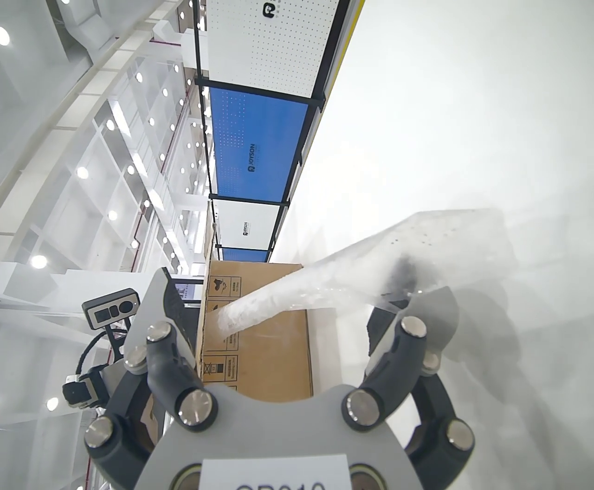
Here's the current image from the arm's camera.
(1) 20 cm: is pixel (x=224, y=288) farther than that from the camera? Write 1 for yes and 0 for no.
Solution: 1
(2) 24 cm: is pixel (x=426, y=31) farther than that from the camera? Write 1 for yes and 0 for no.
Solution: 0
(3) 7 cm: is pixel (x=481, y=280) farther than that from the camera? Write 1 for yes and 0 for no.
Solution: 1
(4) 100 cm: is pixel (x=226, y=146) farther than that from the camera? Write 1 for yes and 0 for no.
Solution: 1
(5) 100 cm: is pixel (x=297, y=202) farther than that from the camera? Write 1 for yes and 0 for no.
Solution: 0
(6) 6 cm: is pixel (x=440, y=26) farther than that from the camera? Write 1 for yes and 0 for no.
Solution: 1
